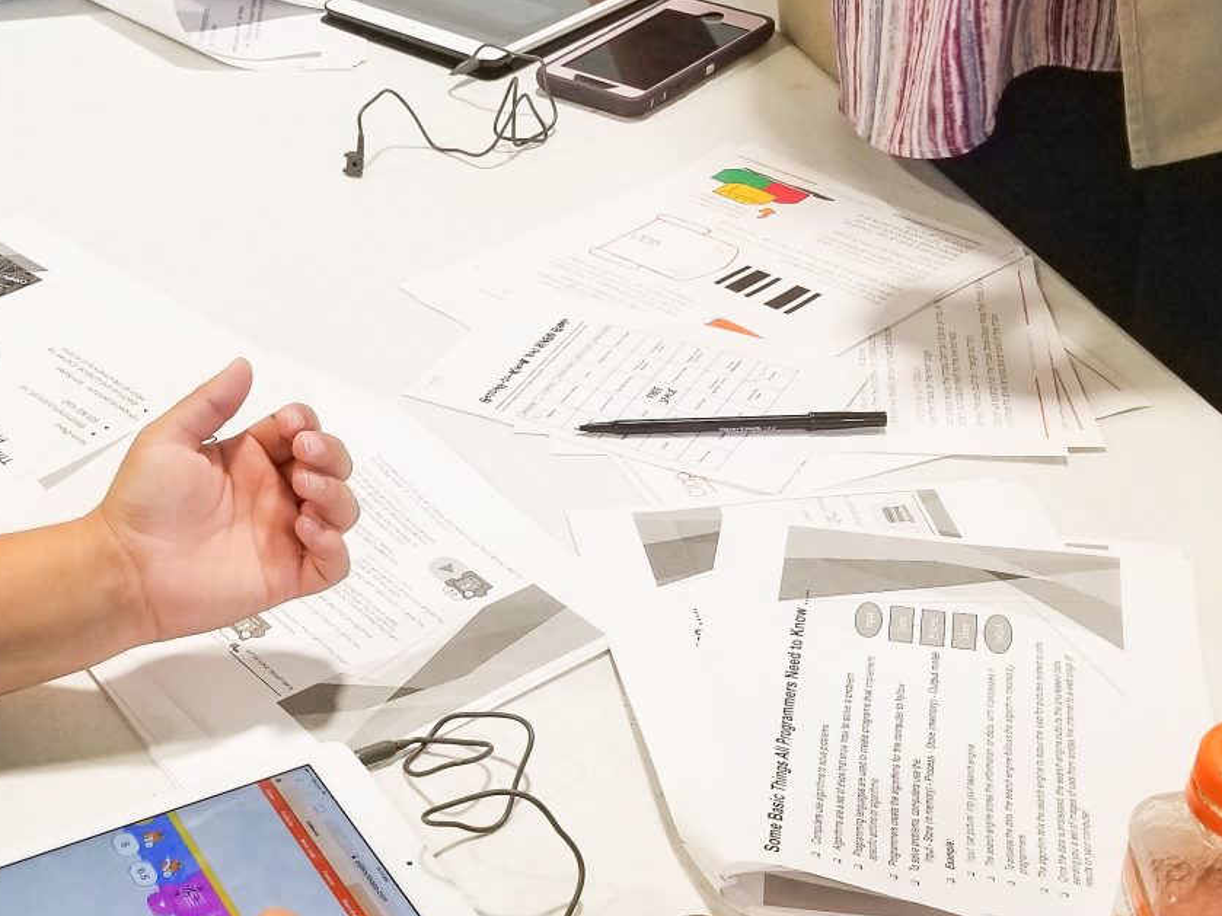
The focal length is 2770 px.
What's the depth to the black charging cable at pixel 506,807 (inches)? The estimated depth of the black charging cable at pixel 506,807 from the camera is 36.6 inches.
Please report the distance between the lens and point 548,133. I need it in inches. Measured from the camera, point 548,133 is 52.1 inches away.
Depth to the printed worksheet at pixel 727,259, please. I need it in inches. The estimated depth of the printed worksheet at pixel 727,259 from the camera is 47.8 inches.
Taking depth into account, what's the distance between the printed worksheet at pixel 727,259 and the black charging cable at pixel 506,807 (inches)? Measured in 3D, the distance from the printed worksheet at pixel 727,259 to the black charging cable at pixel 506,807 is 15.0 inches.
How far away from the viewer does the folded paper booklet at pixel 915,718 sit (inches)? From the viewpoint of this photo, the folded paper booklet at pixel 915,718 is 37.0 inches away.
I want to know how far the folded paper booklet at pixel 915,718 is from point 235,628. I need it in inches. The direct distance between the folded paper booklet at pixel 915,718 and point 235,628 works out to 9.8 inches.
